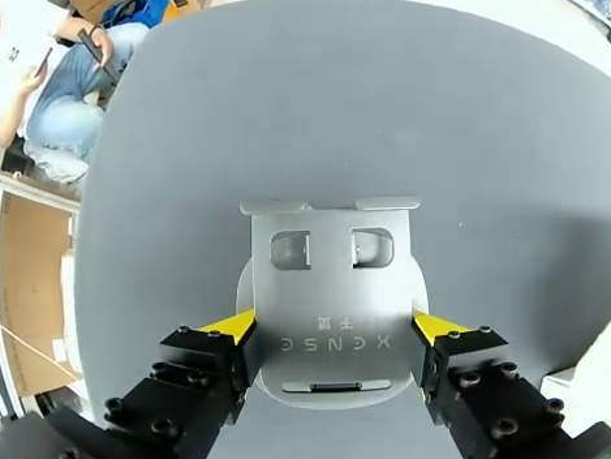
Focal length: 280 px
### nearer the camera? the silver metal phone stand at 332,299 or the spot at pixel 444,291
It's the silver metal phone stand at 332,299.

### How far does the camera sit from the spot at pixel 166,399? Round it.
It's 6 cm away.

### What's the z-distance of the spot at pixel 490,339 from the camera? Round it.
About 7 cm.

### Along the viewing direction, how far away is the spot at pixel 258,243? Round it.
Approximately 10 cm.

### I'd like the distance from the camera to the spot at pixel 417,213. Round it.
20 cm.

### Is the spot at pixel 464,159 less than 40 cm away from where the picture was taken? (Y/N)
Y.

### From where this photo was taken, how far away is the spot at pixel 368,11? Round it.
About 23 cm from the camera.

